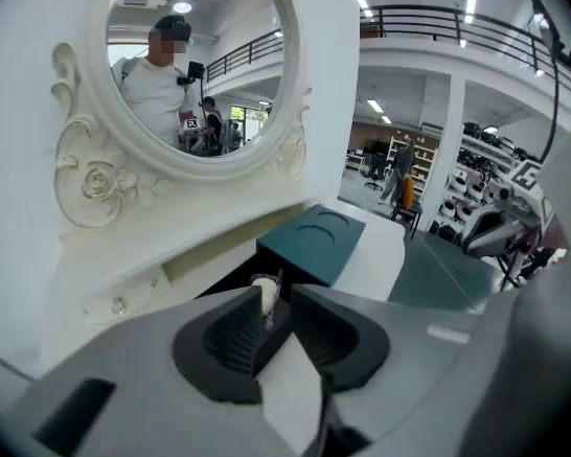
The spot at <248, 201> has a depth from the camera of thirty-nine centimetres.
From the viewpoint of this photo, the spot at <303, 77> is thirty-six centimetres away.
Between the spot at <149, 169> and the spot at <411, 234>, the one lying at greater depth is the spot at <411, 234>.
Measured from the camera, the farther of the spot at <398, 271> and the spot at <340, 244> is the spot at <398, 271>.
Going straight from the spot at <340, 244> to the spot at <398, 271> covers twenty-one centimetres.
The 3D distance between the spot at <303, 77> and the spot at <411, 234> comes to two hundred sixty-one centimetres.
